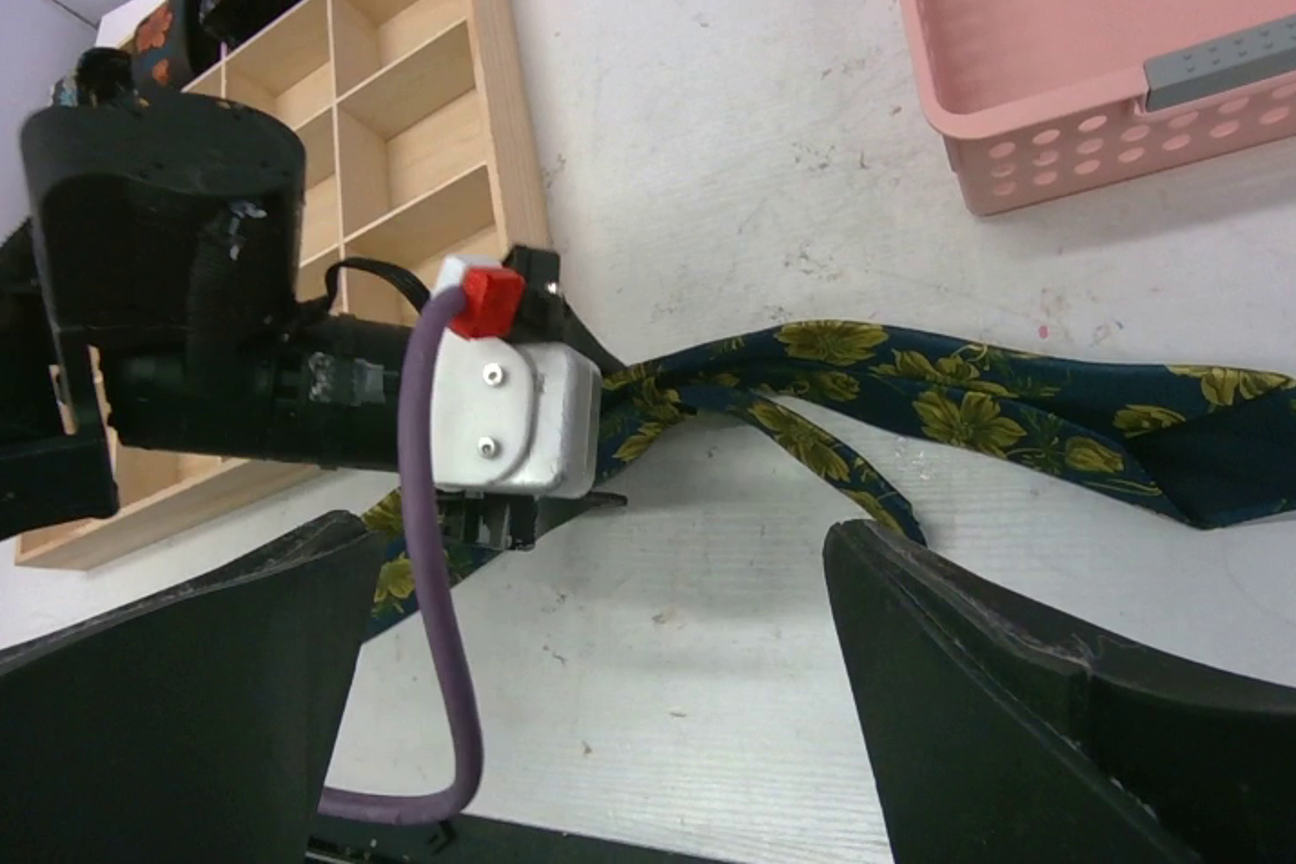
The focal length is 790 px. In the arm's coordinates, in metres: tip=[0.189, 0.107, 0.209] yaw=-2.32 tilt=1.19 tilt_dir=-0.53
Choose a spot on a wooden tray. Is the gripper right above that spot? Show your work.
Wooden tray: pixel (391, 97)
Where the gripper would land: (847, 584)
Error right in the picture ≈ -0.260 m
Error up in the picture ≈ 0.317 m
Picture right, in the arm's axes = (cos(yaw), sin(yaw)) = (cos(-2.32), sin(-2.32)) = (-0.681, -0.732)
Picture up, in the arm's axes = (-sin(yaw), cos(yaw)) = (0.732, -0.681)
Move = error right × picture right + error up × picture up = -0.260 × (-0.681, -0.732) + 0.317 × (0.732, -0.681) = (0.409, -0.026) m
New position = tip + move = (0.189, 0.107) + (0.409, -0.026) = (0.598, 0.081) m
Length of the move = √(0.409² + (-0.026)²) = 0.410 m
Lined up (within 0.02 m)? 0.410 ≥ 0.02, so no
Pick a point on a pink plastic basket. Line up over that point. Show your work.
Pink plastic basket: pixel (1086, 88)
Where the gripper would land: (847, 584)
Error right in the picture ≈ 0.106 m
Error up in the picture ≈ 0.149 m
Picture right, in the arm's axes = (cos(yaw), sin(yaw)) = (cos(-2.32), sin(-2.32)) = (-0.681, -0.732)
Picture up, in the arm's axes = (-sin(yaw), cos(yaw)) = (0.732, -0.681)
Move = error right × picture right + error up × picture up = 0.106 × (-0.681, -0.732) + 0.149 × (0.732, -0.681) = (0.037, -0.179) m
New position = tip + move = (0.189, 0.107) + (0.037, -0.179) = (0.226, -0.072) m
Length of the move = √(0.037² + (-0.179)²) = 0.183 m
Lined up to begin with (within 0.02 m)? 0.183 ≥ 0.02, so no
